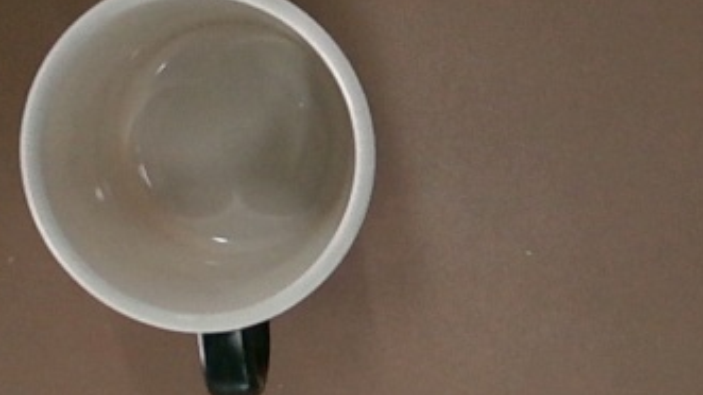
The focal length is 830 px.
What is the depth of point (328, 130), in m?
0.301
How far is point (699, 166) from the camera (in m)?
0.298
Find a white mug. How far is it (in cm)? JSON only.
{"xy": [200, 153], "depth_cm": 30.3}
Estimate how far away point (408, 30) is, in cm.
29.6
